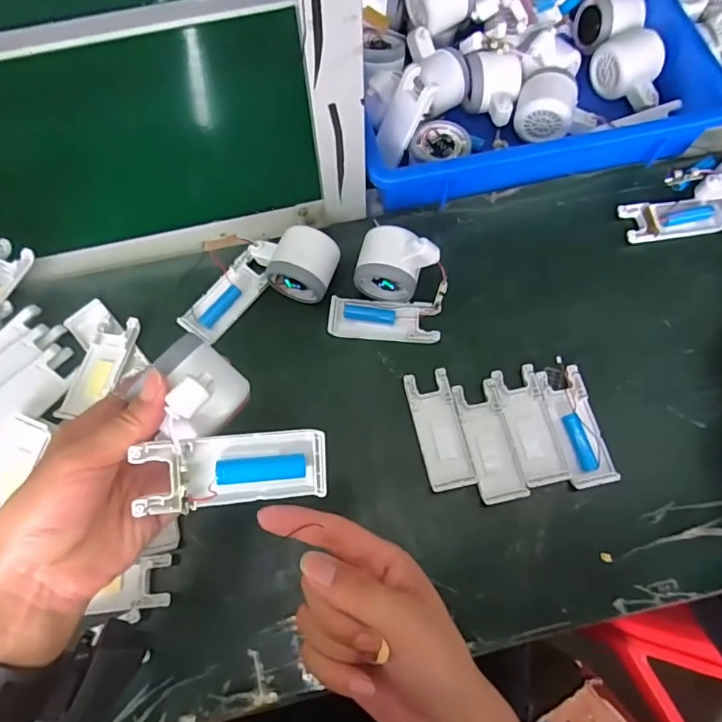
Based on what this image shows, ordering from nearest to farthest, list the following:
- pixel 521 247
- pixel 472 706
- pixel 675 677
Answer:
1. pixel 472 706
2. pixel 521 247
3. pixel 675 677

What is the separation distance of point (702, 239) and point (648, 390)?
19.6 cm

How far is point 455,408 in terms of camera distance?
1.502 ft

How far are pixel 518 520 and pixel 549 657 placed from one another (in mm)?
796

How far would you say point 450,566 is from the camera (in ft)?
1.370

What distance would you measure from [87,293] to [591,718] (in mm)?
1205

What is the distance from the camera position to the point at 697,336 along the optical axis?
1.590 ft

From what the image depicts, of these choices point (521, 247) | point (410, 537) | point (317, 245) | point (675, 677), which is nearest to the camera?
point (410, 537)

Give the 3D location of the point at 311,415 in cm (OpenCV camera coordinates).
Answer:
(-4.6, 5.0, 47.3)

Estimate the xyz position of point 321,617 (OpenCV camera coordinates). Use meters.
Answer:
(-0.021, 0.138, 0.275)

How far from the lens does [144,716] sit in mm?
390

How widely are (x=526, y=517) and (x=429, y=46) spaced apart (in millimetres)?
478

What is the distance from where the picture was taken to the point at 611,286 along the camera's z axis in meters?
0.518

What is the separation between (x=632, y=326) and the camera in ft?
1.616

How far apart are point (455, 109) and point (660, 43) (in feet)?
0.738

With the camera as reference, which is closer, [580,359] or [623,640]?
[580,359]

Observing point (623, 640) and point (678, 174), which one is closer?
point (678, 174)

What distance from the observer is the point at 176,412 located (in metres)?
0.272

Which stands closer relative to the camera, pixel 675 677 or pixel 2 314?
pixel 2 314

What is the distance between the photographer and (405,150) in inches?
20.02

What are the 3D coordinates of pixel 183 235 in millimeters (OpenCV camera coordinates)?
(-179, -126, 513)

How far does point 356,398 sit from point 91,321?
0.874 feet

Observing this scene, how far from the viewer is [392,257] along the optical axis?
0.456 m
